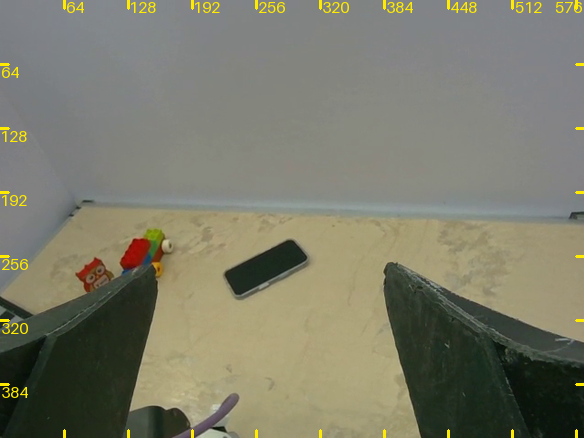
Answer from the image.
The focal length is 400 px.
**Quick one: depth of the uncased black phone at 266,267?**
Approximately 0.716 m.

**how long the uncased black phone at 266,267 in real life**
Looks like 0.149 m.

